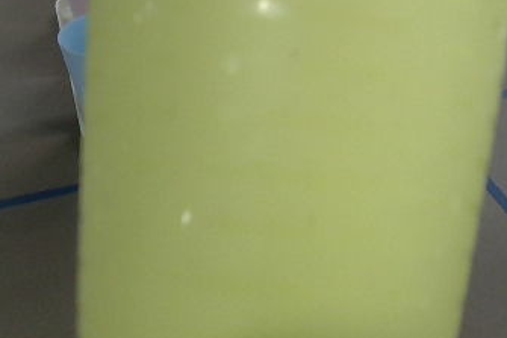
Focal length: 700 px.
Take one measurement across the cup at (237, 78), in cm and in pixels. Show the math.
True span ≈ 8.2 cm
Edges: (90, 60), (497, 111)
Span in pixels = √((497 - 90)² + (111 - 60)²) = 410 px
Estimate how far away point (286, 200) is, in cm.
11.8
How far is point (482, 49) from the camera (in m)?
0.135
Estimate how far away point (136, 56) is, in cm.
12.7
